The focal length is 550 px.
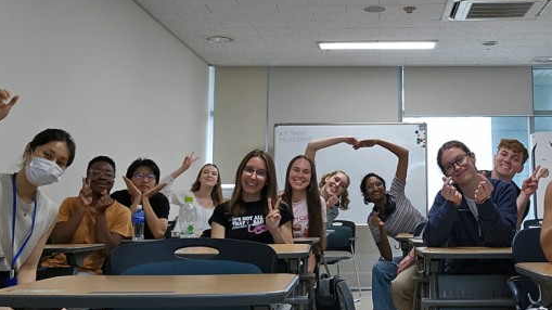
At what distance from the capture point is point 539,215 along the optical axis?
6745mm

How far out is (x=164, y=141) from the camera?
6194 millimetres

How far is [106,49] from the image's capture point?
16.5 ft

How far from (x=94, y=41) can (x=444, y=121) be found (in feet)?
14.2

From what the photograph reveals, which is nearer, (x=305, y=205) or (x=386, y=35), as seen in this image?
(x=305, y=205)

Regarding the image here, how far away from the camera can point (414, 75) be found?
23.6 feet

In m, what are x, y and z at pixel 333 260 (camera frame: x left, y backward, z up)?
(-0.48, -4.52, -0.87)

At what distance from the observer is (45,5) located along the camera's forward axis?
4.21 m

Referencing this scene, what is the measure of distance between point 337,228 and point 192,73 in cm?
296

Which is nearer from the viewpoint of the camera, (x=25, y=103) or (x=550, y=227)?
(x=550, y=227)

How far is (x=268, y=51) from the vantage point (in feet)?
22.5

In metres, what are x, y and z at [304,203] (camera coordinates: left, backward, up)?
(-0.20, -3.69, -0.32)

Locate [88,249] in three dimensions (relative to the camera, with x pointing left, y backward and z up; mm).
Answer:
(972, -3119, -511)

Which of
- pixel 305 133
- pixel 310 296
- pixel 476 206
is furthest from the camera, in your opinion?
pixel 305 133

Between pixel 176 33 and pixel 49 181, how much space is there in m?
4.01

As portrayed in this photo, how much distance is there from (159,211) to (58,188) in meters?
0.74

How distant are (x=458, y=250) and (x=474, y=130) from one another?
535 cm

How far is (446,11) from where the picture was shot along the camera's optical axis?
5.22 m

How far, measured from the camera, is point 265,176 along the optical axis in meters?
3.15

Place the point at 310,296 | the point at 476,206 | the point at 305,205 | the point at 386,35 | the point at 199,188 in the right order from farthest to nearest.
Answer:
the point at 386,35, the point at 199,188, the point at 305,205, the point at 310,296, the point at 476,206

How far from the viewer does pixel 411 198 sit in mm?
7023

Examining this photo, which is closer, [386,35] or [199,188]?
[199,188]

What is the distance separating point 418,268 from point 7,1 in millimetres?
2994
